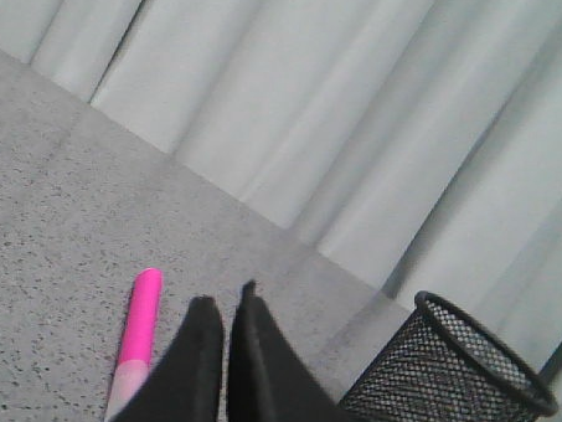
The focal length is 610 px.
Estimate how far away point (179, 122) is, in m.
0.659
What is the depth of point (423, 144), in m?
0.661
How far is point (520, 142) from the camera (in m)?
0.679
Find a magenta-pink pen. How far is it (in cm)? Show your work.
Pixel: (132, 371)
Edge pixels: (121, 344), (152, 351)
Apparent size = √((152 - 121)² + (351 - 344)²) = 32 px
True size ≈ 1.5 cm
Distance from the camera = focal length × true size / apparent size = 610 × 1.5 / 32 = 28.6 cm
